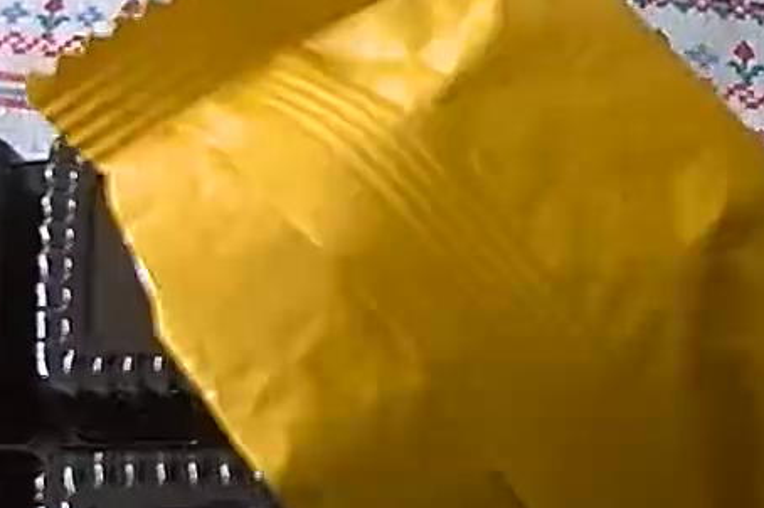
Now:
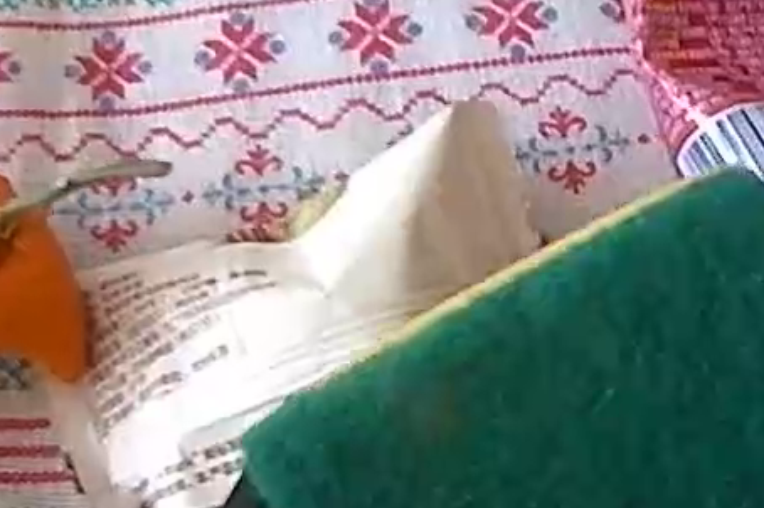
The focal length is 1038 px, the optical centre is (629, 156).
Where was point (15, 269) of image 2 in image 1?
out of view
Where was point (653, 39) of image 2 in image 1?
out of view
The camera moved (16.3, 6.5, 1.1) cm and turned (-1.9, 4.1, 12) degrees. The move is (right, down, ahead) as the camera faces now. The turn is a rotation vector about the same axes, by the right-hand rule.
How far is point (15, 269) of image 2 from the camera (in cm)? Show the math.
Match in image 1: out of view, so can't triangulate
Estimated depth ≈ 14.9 cm
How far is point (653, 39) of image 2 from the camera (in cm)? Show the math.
Match in image 1: out of view, so can't triangulate
Estimated depth ≈ 17.6 cm
